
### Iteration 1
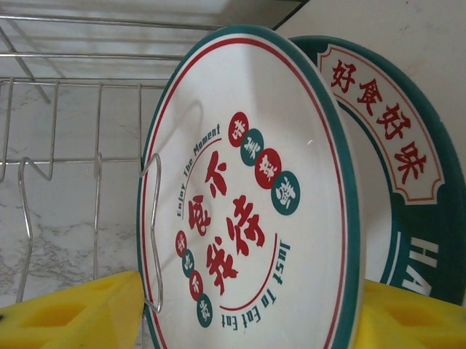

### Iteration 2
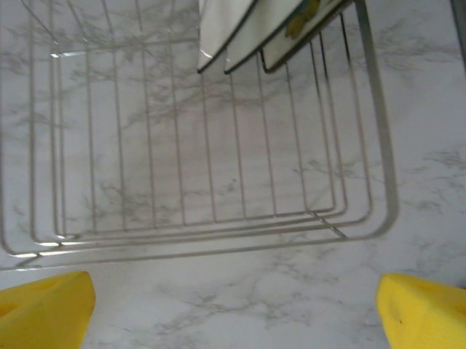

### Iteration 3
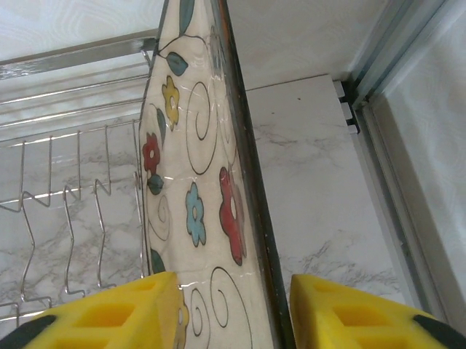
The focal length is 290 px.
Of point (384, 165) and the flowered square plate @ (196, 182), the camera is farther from point (384, 165).
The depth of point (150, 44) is 228 mm.
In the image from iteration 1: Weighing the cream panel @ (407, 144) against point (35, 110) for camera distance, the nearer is the cream panel @ (407, 144).
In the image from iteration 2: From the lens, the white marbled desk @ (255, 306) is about 295 mm away.
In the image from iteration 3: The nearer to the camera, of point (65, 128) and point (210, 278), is point (210, 278).
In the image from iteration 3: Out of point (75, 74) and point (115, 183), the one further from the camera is point (115, 183).
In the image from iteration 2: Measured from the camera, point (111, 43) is 333 mm away.
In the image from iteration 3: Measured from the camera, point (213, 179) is 128 mm away.
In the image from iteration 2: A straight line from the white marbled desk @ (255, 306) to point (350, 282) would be 102 mm long.
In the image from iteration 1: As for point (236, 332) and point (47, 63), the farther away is point (47, 63).
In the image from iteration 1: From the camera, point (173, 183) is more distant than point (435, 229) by 99 mm.
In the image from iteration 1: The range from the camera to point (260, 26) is 109 mm.
